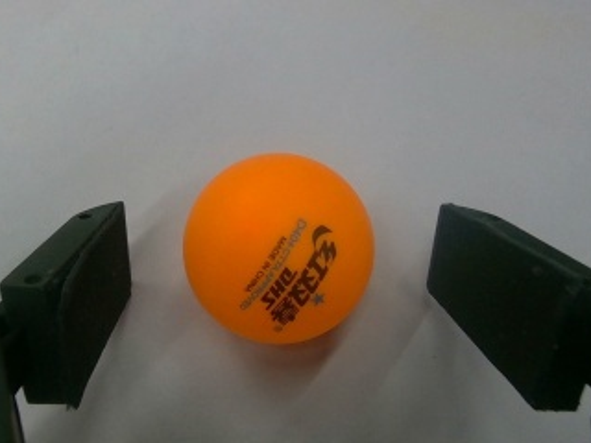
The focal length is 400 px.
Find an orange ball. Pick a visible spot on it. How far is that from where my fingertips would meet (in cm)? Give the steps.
Where the fingertips would meet: at (273, 228), depth ≈ 11.2 cm
Orange ball: at (279, 237), depth ≈ 7.0 cm
Forward = object depth - fingertip depth = 7.0 - 11.2 = -4.2 cm
Right of the fingertips ≈ -0.3 cm
Down from the fingertips ≈ 0.1 cm
Distance = √(forward² + right² + down²) = √((-4.2)² + (-0.3)² + 0.1²) = 4.2 cm
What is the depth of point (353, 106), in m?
0.13
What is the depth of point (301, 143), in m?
0.13
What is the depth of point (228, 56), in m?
0.14
